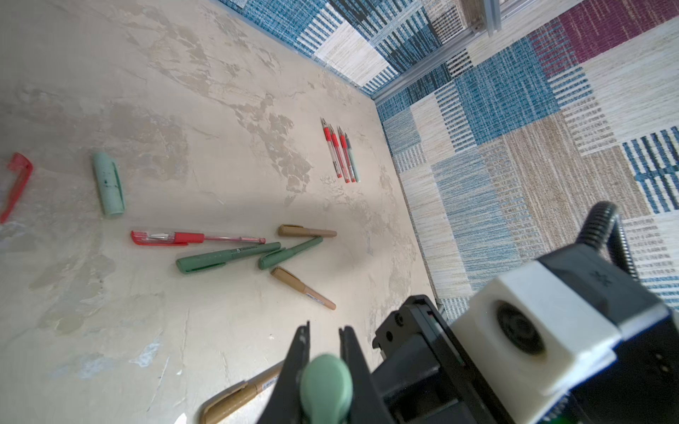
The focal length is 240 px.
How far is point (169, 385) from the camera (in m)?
0.222
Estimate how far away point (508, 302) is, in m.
0.090
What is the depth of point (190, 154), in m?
0.299
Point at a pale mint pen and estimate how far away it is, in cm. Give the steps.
Pixel: (350, 149)
Edge pixels: (345, 133), (358, 181)
Apparent span = sqrt((358 - 345)^2 + (181 - 133)^2) = 50 px
Actual span: about 12.4 cm
Depth = focal length * actual span / apparent span = 240 * 12.4 / 50 = 59.5 cm
